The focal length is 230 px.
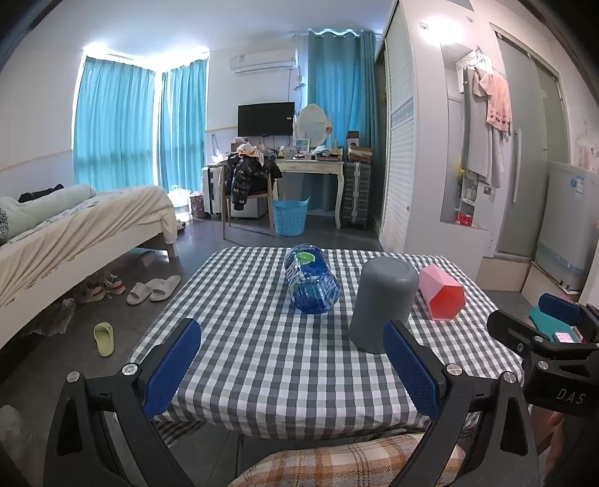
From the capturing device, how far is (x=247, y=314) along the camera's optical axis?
314 mm

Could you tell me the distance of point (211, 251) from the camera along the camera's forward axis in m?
1.789

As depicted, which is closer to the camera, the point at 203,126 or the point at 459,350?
the point at 459,350

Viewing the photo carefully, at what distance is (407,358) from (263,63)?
10.285 feet

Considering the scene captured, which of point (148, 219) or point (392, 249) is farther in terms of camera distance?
point (392, 249)

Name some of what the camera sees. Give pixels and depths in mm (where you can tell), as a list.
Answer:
- bed (75, 225)
- checked tablecloth (262, 337): 272 mm
- blue bottle (310, 279): 293 mm
- plaid cushion (336, 465)
- grey cup (381, 304): 222 mm
- pink hexagonal cup (441, 292): 274 mm

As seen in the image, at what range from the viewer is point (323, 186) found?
2596 millimetres

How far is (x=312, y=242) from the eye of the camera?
2017 millimetres

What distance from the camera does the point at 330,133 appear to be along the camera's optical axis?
7.631ft

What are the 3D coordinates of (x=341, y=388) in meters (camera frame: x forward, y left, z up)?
(0.202, -0.051, -0.133)

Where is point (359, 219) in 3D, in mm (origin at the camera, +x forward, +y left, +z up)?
(2331, -719, 391)

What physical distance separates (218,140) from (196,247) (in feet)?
5.605

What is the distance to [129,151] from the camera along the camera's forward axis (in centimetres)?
239.9

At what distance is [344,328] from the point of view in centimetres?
28.8

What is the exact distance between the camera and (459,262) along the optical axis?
1.163 m

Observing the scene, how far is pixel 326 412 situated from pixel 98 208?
1.399 meters

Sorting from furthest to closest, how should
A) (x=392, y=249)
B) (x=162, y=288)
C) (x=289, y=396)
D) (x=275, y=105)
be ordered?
(x=275, y=105)
(x=392, y=249)
(x=162, y=288)
(x=289, y=396)

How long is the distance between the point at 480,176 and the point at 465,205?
20.6 centimetres
